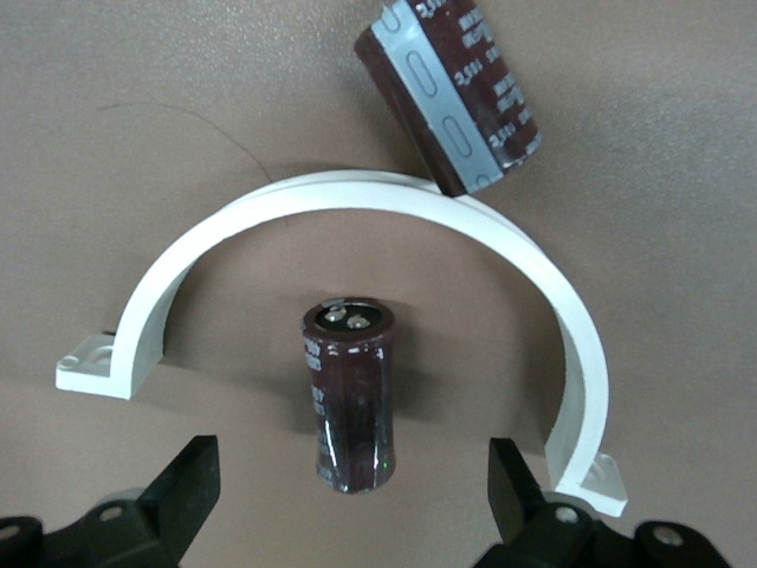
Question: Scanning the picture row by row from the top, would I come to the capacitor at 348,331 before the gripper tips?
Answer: Yes.

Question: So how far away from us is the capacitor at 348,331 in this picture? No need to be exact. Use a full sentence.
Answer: The camera depth at the capacitor at 348,331 is 14 centimetres.

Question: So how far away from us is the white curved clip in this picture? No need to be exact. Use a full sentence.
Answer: The camera depth at the white curved clip is 15 centimetres.

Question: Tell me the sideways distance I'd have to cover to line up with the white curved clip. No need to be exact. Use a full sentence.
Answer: In the left-right direction, the white curved clip is displaced from the claw by 8 centimetres left.

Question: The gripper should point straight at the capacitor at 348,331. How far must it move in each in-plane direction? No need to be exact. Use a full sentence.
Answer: For the TCP to aim directly at the capacitor at 348,331, the required in-plane correction is 0 centimetres left and 5 centimetres up.

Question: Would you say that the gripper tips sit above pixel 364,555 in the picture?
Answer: Yes.

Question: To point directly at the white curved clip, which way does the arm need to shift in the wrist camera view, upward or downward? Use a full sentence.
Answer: In the wrist camera image, pointing straight at the white curved clip requires the gripper to move up.

